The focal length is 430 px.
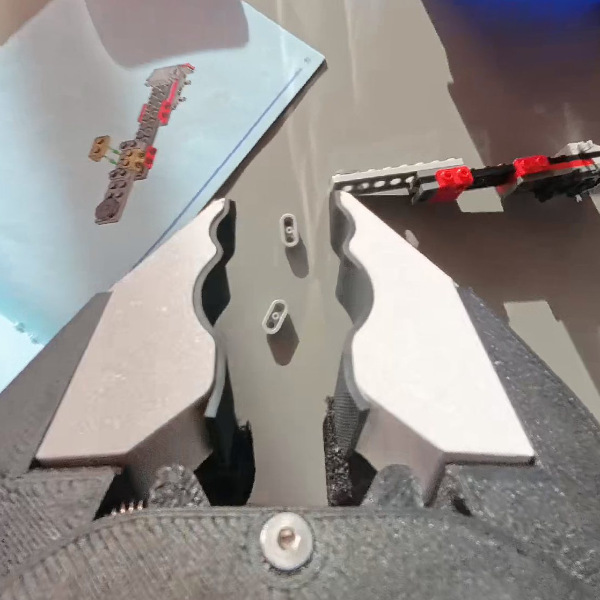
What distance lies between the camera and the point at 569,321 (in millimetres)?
222

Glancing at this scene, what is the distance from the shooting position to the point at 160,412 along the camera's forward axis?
0.233 feet

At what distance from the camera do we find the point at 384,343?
8.3cm

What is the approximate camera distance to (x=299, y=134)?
211 mm

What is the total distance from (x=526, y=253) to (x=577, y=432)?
0.574ft

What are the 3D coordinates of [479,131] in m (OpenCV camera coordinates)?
(0.097, -0.094, 0.227)

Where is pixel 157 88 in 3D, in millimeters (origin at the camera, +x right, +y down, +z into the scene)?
(-71, -107, 201)

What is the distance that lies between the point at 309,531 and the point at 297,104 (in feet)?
0.669

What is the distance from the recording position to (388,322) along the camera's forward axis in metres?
0.087

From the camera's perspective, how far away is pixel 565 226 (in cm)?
22.8

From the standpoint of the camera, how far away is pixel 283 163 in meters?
0.208

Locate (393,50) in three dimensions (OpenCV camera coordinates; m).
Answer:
(0.052, -0.140, 0.225)

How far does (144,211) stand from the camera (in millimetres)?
193

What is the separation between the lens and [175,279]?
0.316 feet
